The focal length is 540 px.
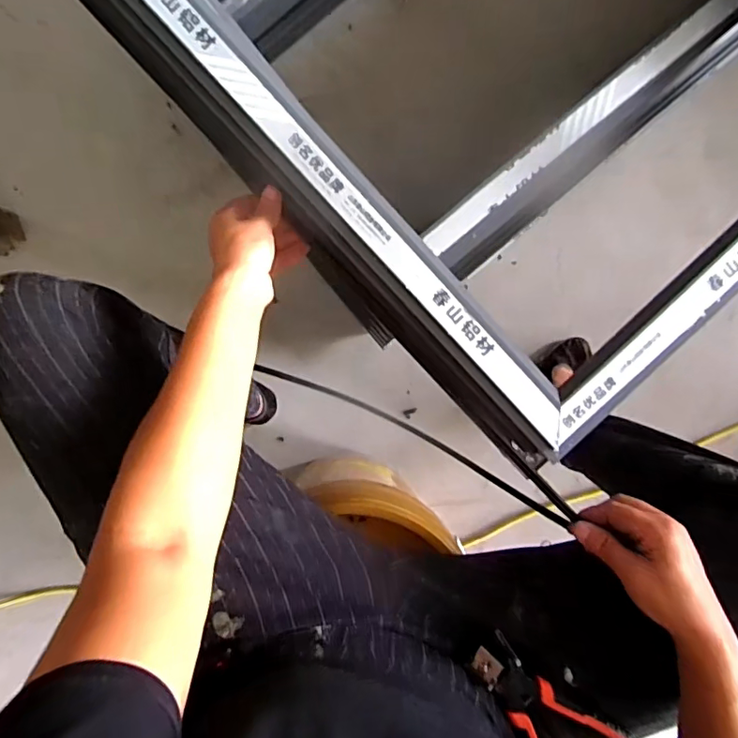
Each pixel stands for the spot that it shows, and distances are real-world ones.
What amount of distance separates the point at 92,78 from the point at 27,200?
0.745 ft

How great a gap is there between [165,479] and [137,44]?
1.329ft

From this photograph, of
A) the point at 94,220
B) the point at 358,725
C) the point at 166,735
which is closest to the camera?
the point at 166,735

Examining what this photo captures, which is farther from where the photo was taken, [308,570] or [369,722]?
[308,570]

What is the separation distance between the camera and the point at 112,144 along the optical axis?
0.90 m

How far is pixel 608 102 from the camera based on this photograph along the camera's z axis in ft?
1.78

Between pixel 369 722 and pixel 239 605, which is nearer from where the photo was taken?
pixel 369 722

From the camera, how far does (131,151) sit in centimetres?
89.9

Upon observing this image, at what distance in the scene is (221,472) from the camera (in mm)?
413

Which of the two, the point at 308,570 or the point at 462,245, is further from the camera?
the point at 462,245

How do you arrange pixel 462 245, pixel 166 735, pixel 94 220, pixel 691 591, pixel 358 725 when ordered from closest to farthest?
1. pixel 166 735
2. pixel 358 725
3. pixel 691 591
4. pixel 462 245
5. pixel 94 220

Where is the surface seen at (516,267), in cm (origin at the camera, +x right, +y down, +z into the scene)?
(25.4, -17.4, 93.6)

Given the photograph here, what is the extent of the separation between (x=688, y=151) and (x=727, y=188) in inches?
3.59

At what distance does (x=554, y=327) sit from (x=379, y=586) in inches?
24.90

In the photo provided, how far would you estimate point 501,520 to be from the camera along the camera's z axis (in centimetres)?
94.2

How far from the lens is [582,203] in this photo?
89.6 centimetres

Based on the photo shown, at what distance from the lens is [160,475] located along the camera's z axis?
1.238 feet

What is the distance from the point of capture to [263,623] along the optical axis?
43.2cm

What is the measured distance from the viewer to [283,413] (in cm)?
94.6

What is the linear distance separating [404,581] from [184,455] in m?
0.23

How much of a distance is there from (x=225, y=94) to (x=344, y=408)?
0.58 meters

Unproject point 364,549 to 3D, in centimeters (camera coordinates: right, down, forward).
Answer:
(-0.4, 16.4, 48.5)

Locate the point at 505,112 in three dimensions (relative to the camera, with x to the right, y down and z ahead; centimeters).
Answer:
(23.5, -44.0, 94.1)
